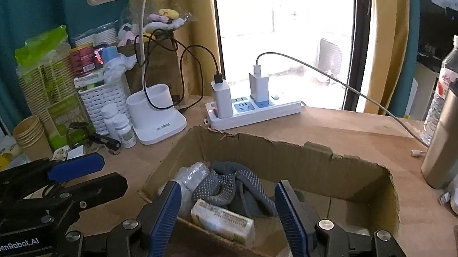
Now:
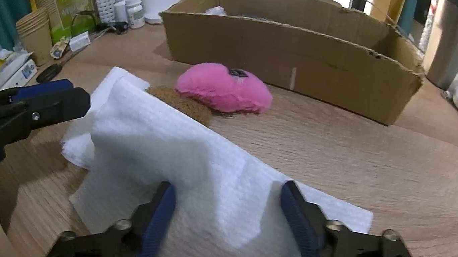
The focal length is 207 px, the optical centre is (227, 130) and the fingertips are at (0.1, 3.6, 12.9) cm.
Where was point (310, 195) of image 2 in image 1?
out of view
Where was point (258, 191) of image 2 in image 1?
out of view
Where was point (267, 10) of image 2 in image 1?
[251, 156]
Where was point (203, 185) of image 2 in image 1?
out of view
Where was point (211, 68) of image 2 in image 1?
out of view
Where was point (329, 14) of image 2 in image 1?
[317, 163]
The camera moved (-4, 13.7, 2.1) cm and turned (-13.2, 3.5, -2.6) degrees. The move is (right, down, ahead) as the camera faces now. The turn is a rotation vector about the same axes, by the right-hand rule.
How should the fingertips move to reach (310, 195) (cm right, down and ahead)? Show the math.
Same point in image 1: out of view, so can't triangulate
Depth by eye ≈ 11.4 cm
Right of the camera ≈ 5.0 cm
Down from the camera ≈ 4.0 cm
Offset = (right, down, depth) − fingertips = (5.0, 4.0, 11.4) − (0.1, 3.6, 12.9) = (4.9, 0.4, -1.5) cm
Between the fingers? maybe
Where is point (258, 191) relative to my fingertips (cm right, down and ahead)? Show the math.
Same point in image 1: out of view, so can't triangulate
Depth by eye ≈ 11.6 cm
Right of the camera ≈ 1.8 cm
Down from the camera ≈ 3.6 cm
Offset = (right, down, depth) − fingertips = (1.8, 3.6, 11.6) − (0.1, 3.6, 12.9) = (1.7, 0.0, -1.3) cm
Between the fingers? yes
